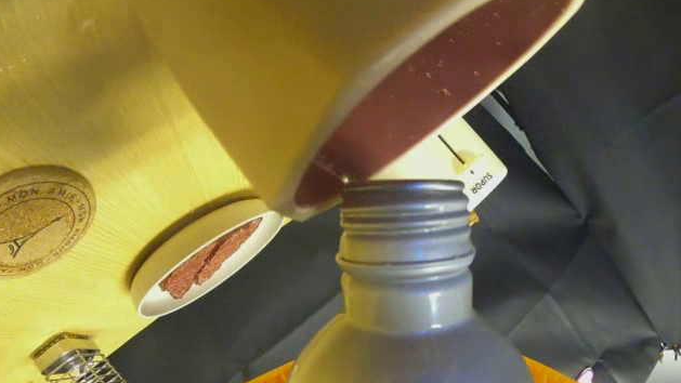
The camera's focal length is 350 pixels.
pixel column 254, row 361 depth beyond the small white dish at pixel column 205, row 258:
8.7 in
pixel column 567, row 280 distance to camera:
32.1 in
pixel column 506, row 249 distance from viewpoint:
31.2 in
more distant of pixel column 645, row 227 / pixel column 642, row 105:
pixel column 645, row 227
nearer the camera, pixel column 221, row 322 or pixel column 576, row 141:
pixel column 221, row 322
